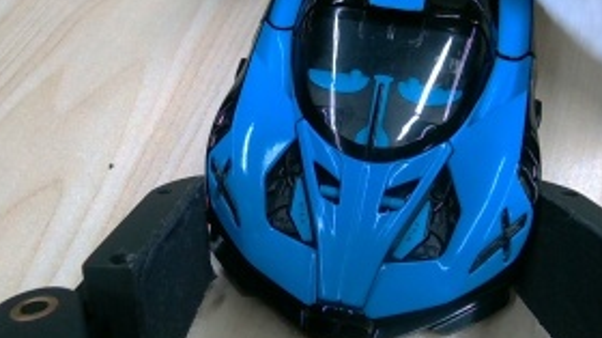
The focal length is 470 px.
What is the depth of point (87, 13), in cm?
14.9
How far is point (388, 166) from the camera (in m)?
0.082
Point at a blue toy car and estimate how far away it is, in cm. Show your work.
Pixel: (373, 149)
Edges: (213, 131), (534, 131)
Apparent size = 534 - 213 = 321 px
True size: about 5.8 cm
Distance = focal length * true size / apparent size = 470 * 5.8 / 321 = 8.5 cm
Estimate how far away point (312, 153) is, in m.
0.084
